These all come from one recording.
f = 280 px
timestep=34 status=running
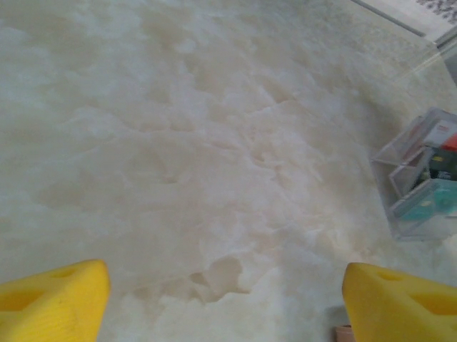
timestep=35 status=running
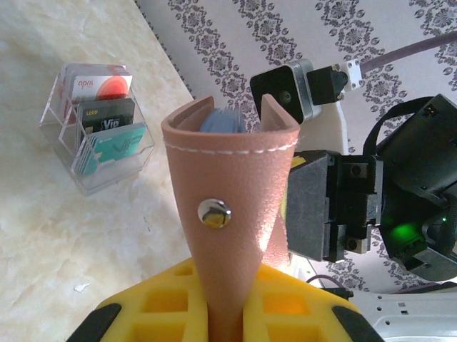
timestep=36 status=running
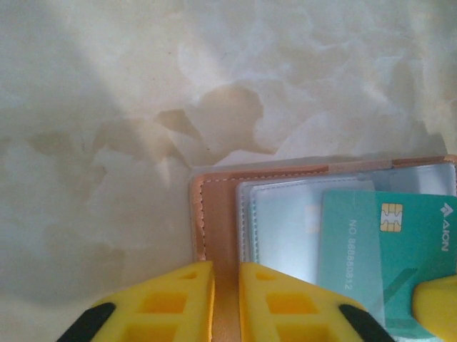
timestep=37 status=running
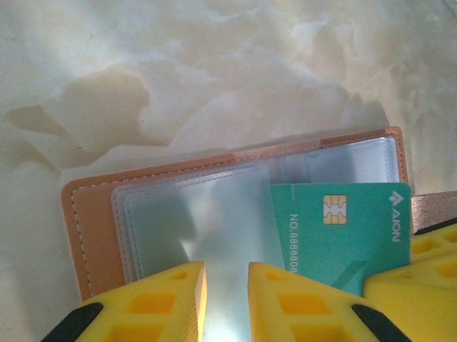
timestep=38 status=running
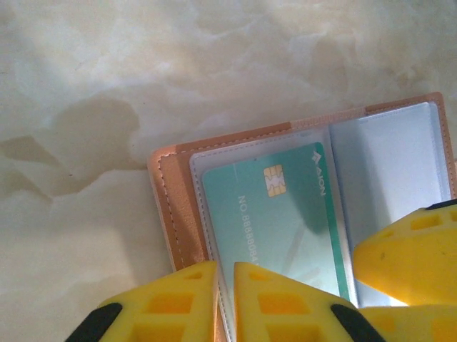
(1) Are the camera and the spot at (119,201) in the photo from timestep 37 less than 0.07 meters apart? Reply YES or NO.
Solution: NO
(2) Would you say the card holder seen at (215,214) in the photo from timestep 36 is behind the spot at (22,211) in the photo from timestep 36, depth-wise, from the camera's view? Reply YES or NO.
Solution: YES
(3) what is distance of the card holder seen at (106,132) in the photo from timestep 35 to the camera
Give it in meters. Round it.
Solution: 0.31 meters
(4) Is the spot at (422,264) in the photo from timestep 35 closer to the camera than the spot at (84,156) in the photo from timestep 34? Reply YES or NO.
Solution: NO
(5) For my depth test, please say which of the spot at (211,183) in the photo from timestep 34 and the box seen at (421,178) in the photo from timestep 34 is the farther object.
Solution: the box seen at (421,178) in the photo from timestep 34
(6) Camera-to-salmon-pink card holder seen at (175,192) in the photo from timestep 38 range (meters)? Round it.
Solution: 0.10 meters
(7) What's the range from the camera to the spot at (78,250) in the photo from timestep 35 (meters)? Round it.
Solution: 0.29 meters
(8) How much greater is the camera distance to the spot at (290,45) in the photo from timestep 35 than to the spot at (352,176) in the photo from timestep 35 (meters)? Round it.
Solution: 0.43 meters
